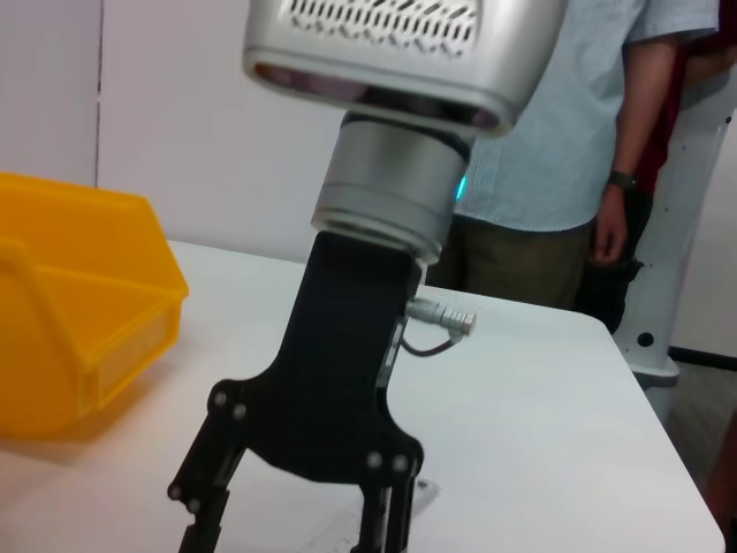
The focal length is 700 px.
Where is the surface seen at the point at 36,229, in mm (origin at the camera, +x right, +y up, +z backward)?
(-219, 33, -477)

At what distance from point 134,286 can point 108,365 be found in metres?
0.104

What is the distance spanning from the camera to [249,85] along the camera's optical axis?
2.547 ft

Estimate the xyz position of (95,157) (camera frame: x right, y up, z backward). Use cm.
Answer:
(-30.7, 14.1, -81.7)

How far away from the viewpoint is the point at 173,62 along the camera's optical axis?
77.6 cm

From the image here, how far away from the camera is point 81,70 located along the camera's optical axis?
760 millimetres

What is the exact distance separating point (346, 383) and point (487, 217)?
0.933m

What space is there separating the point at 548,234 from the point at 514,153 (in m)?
0.145

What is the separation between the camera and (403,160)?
8.78 inches

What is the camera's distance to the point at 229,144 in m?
0.797

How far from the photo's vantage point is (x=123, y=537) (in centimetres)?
33.5

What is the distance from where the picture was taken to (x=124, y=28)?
76.9 centimetres

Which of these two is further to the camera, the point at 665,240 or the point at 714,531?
the point at 665,240

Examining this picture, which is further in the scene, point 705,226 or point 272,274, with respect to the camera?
point 705,226

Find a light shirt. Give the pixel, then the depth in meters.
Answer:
(564,138), 1.076 meters

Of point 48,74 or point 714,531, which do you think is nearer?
point 714,531

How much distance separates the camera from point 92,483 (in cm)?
37.1

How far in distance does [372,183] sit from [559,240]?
3.174ft
